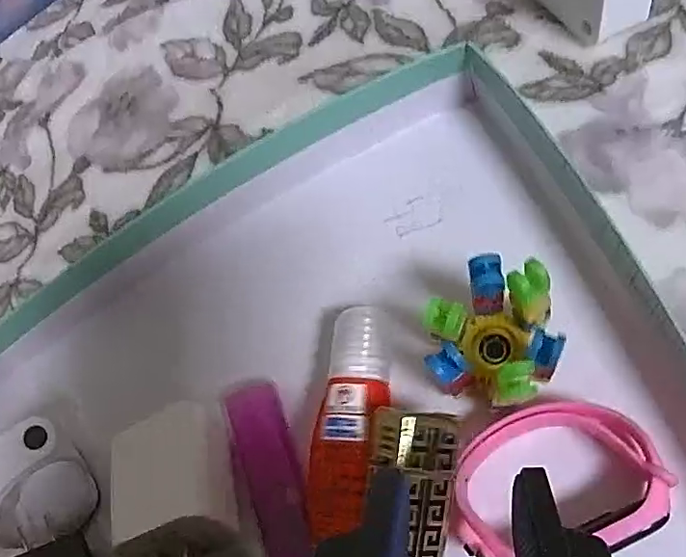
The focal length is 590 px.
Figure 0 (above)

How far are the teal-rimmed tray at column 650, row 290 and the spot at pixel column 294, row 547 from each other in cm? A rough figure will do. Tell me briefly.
Just about 13 cm.
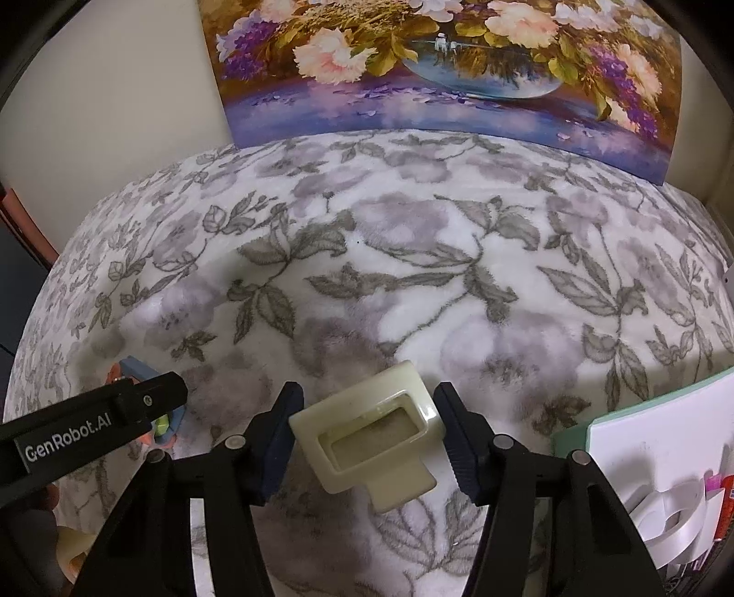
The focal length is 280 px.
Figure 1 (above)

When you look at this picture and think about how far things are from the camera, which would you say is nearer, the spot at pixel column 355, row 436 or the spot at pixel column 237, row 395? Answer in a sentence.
It looks like the spot at pixel column 355, row 436 is nearer.
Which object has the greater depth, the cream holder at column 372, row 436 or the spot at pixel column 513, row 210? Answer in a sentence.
The spot at pixel column 513, row 210 is farther.
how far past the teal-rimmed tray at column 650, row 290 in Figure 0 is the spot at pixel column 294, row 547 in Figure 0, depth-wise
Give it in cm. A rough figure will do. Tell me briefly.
Something like 2 cm.
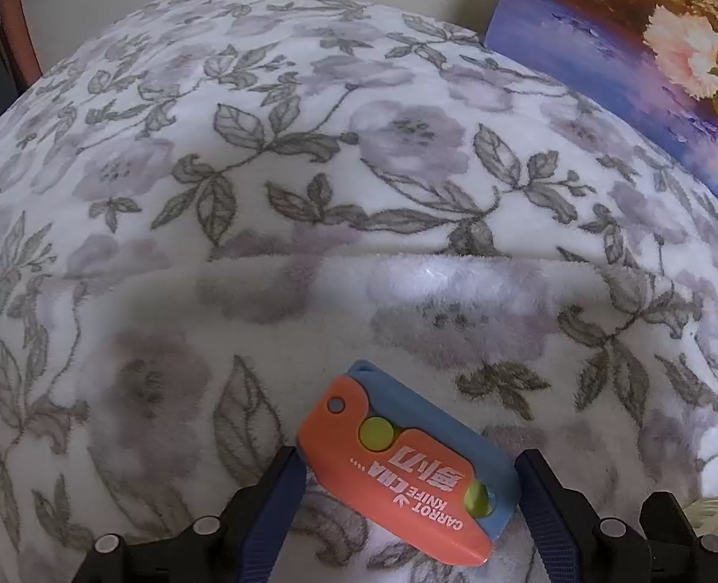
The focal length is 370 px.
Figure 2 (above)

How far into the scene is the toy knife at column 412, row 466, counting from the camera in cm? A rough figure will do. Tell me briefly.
9 cm.
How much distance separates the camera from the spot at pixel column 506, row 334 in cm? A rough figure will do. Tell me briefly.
About 14 cm from the camera.
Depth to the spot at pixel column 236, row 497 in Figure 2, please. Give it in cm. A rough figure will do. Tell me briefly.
Roughly 8 cm from the viewpoint.
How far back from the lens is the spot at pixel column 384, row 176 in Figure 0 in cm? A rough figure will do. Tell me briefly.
22 cm or so.
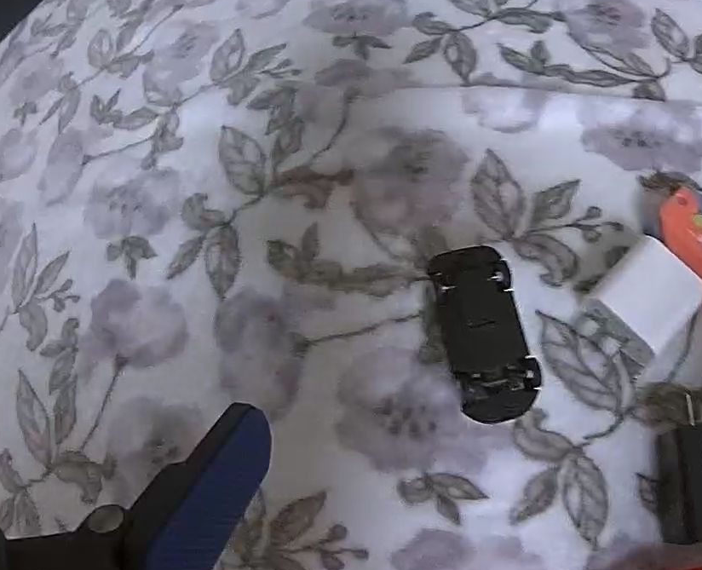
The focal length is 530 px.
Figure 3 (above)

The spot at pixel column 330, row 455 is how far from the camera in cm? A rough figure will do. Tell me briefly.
Depth: 22 cm.
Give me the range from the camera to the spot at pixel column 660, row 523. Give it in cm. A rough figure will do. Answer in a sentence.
I'd estimate 18 cm.
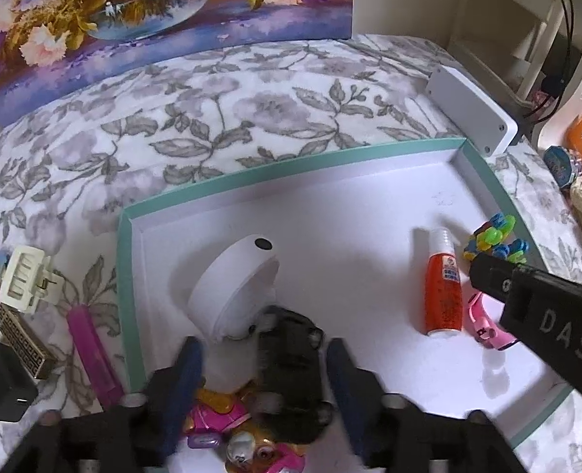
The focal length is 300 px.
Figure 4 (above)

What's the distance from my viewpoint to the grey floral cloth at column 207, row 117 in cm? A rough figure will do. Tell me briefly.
Estimated at 26 cm.
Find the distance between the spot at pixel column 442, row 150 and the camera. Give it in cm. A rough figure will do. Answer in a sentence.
It's roughly 23 cm from the lens.
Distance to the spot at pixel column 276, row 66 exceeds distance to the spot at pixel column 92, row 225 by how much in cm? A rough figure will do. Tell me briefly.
11 cm behind.
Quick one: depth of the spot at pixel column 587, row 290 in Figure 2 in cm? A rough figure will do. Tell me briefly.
Somewhere near 14 cm.
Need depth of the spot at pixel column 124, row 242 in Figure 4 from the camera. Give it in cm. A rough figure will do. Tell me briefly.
Roughly 17 cm.
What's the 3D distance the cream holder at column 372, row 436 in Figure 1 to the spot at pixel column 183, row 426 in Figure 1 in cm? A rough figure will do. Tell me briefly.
Roughly 11 cm in a straight line.
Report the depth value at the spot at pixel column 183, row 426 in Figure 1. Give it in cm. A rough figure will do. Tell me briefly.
Maybe 13 cm.
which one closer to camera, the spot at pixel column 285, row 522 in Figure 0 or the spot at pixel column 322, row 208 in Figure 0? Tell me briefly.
The spot at pixel column 285, row 522 in Figure 0.
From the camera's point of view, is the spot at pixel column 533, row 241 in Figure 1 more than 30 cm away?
No
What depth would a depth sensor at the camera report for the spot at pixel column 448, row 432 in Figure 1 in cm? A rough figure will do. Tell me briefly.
Maybe 9 cm.
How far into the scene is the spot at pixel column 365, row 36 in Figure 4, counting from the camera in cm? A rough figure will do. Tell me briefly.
Maybe 38 cm.
